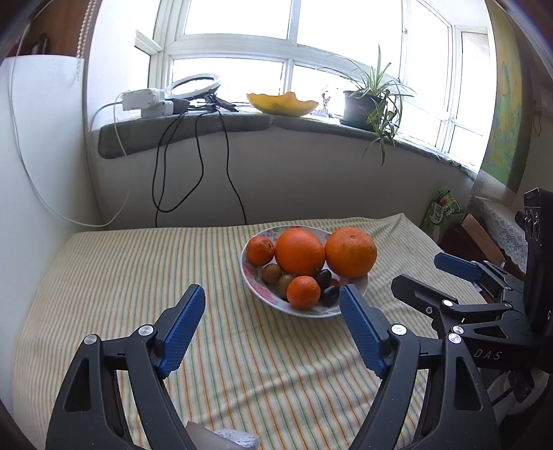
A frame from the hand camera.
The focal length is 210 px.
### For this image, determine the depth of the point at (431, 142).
57.1 inches.

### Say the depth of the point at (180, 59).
32.1 inches.

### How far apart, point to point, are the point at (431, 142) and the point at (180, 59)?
82.3 inches.

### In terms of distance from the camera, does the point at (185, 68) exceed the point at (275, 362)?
Yes.

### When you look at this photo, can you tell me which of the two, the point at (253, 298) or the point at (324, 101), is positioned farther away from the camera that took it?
The point at (324, 101).

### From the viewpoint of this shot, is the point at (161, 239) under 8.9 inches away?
No.

